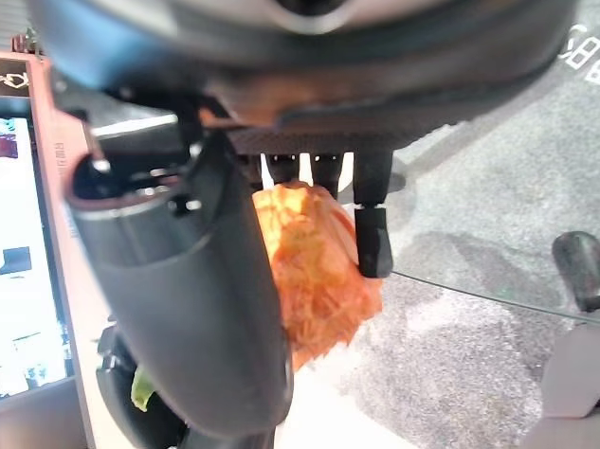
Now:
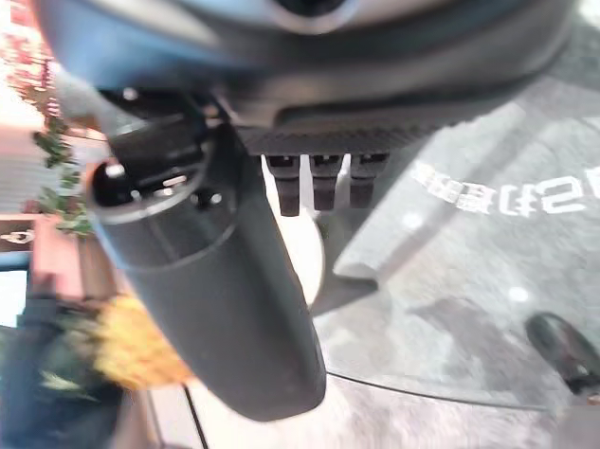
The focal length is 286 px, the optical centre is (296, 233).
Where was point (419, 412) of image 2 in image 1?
[411, 300]
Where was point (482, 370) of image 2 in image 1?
[488, 275]
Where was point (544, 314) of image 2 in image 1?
[579, 232]
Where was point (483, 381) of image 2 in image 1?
[486, 284]
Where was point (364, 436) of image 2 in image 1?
hidden
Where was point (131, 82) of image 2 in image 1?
on the gripper
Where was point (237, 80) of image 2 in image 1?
on the gripper
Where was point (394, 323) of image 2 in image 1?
[410, 221]
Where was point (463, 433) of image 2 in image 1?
[448, 322]
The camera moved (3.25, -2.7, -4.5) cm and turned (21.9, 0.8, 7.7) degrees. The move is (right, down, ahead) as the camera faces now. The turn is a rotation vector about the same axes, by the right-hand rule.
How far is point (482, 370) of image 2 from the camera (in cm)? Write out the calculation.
In image 1: (488, 275)
Lens distortion: small
Corrected for the turn = (488, 275) rotated by (-21.9, -0.8, -7.7) degrees = (517, 367)
Disparity in x = 517 − 482 = 35 px
Pixels from centre = 517 − 296 = 221 px
Depth = (focal length × move right − pixels from centre × move ahead) ÷ disparity = (286 × 3.25 − 221 × (-4.5)) ÷ 35 = (929.5 − (-994.5)) ÷ 35 = 1924 ÷ 35 = 55.0 cm
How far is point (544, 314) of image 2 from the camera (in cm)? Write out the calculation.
In image 1: (579, 232)
Lens distortion: small
Corrected for the turn = (579, 232) rotated by (-21.9, -0.8, -7.7) degrees = (589, 305)
Disparity in x = 589 − 544 = 45 px
Pixels from centre = 589 − 296 = 293 px
Depth = (focal length × move right − pixels from centre × move ahead) ÷ disparity = (286 × 3.25 − 293 × (-4.5)) ÷ 45 = (929.5 − (-1318.5)) ÷ 45 = 2248 ÷ 45 = 50.0 cm
